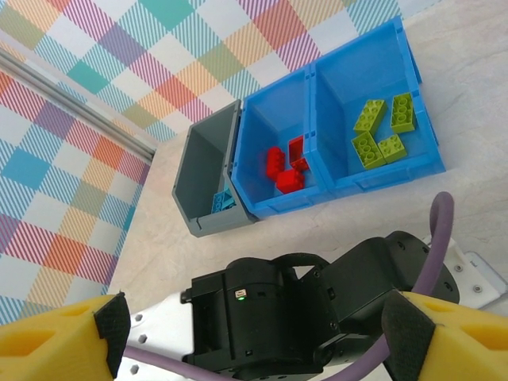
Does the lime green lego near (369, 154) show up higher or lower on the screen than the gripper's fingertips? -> higher
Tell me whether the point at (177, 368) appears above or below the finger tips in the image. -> below
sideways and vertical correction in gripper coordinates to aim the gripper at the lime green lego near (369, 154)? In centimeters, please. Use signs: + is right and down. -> [+18.4, +9.1]
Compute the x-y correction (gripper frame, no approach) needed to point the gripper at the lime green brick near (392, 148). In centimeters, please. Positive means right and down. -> [+21.2, +7.7]
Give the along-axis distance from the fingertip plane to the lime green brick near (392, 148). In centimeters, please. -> 38.4
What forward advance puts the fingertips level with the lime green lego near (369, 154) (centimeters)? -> 39.8
